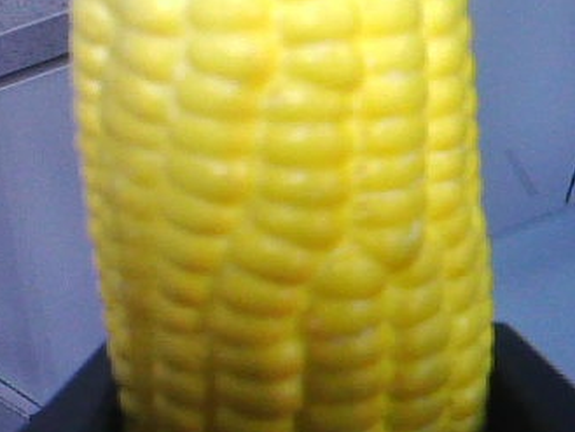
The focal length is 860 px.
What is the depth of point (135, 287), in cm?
9.2
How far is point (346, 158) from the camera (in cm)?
8.5
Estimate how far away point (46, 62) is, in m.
0.648
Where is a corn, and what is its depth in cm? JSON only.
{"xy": [273, 62], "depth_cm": 8.1}
